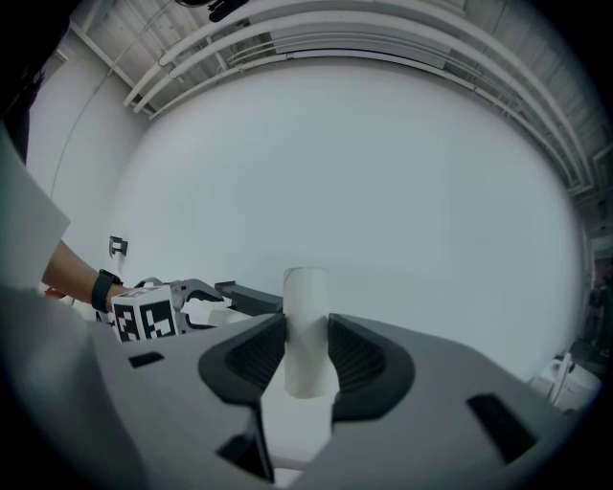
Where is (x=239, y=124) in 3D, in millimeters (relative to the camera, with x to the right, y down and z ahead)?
(-301, -535, 515)

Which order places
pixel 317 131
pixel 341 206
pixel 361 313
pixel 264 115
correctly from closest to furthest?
pixel 361 313, pixel 341 206, pixel 317 131, pixel 264 115

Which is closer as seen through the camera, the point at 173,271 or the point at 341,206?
the point at 341,206

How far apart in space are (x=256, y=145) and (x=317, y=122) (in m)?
0.246

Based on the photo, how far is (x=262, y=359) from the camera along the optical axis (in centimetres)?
7.3

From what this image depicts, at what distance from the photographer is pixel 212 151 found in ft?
1.676

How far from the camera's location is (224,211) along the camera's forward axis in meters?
0.439

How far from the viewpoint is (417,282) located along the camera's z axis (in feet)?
1.035

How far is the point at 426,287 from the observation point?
0.308 metres

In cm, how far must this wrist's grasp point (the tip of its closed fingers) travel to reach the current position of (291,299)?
0.9

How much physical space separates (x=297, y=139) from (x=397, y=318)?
636 millimetres

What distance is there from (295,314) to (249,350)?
0.160 feet

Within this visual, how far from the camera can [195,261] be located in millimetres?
429

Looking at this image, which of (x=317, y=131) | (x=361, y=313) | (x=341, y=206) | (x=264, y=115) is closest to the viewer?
(x=361, y=313)

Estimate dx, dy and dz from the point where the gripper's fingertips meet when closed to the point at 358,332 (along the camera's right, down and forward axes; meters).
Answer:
(0.037, -0.001, -0.035)

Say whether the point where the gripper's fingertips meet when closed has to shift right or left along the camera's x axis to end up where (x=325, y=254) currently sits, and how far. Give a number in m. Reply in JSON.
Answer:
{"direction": "right", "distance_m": 0.057}

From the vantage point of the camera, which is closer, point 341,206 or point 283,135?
point 341,206

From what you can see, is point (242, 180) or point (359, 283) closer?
point (359, 283)

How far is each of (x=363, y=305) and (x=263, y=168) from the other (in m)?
0.509

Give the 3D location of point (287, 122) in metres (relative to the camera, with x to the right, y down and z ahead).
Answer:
(-0.071, -0.474, 0.470)

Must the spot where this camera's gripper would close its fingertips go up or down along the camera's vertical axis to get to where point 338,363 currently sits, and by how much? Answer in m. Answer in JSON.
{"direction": "down", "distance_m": 0.036}

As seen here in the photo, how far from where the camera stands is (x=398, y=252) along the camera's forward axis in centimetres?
33.7

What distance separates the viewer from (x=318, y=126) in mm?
442

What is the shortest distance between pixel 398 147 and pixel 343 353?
574mm

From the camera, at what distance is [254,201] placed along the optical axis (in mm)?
425

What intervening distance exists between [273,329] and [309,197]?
36.3 centimetres

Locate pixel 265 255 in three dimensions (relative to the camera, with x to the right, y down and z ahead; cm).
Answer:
(-11.2, 3.7, 39.1)
